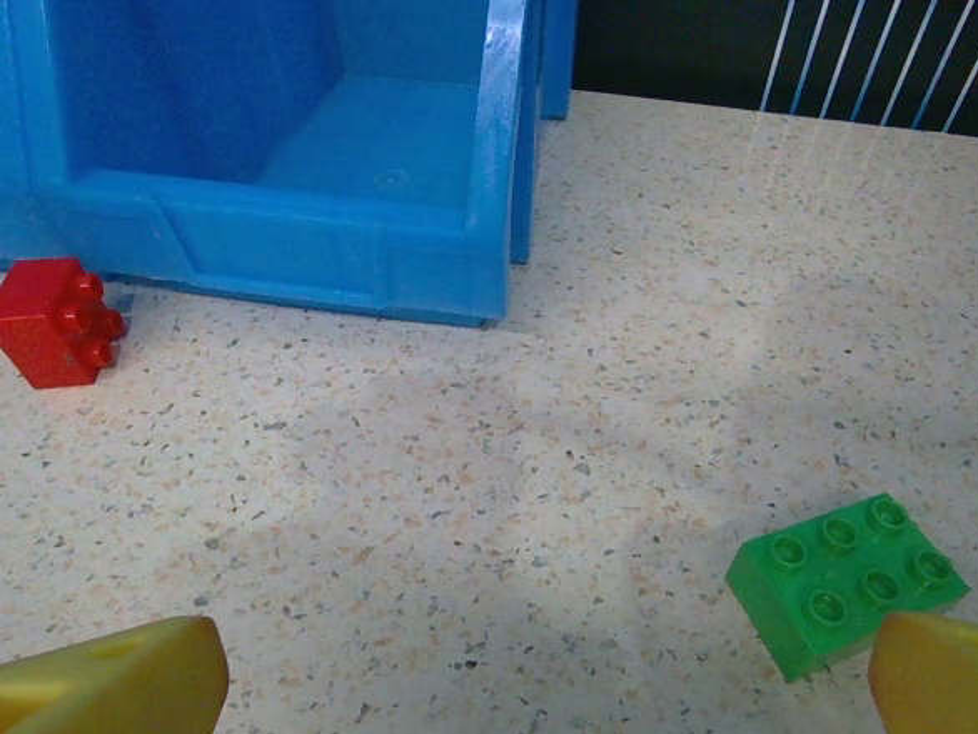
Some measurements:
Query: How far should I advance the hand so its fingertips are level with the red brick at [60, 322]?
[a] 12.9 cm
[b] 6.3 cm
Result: a
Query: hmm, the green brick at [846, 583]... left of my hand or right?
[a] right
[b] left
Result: a
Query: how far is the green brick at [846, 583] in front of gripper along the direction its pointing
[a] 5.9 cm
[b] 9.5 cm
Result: a
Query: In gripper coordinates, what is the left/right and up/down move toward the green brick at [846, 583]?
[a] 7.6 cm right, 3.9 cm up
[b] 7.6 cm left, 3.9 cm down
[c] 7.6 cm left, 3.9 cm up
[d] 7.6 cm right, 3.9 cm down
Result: d
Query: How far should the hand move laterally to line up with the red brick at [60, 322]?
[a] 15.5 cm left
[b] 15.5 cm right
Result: a
